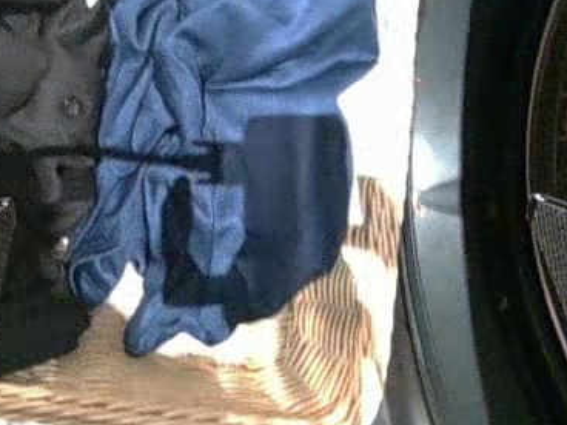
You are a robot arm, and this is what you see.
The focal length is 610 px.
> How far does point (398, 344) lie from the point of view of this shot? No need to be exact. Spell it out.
thirty-two centimetres
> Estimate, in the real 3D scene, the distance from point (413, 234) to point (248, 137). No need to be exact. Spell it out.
ten centimetres
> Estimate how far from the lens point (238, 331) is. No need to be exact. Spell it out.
thirty-five centimetres
